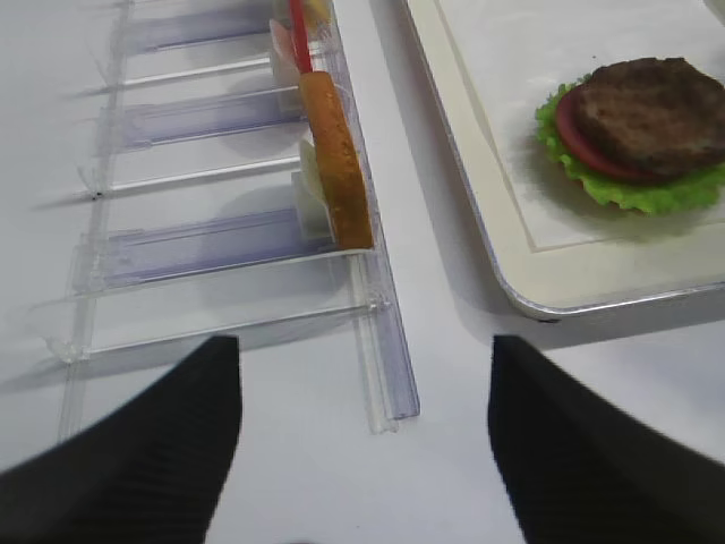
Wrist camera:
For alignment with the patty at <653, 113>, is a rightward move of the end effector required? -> Yes
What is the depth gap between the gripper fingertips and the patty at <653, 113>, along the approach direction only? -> ~25.2 centimeters
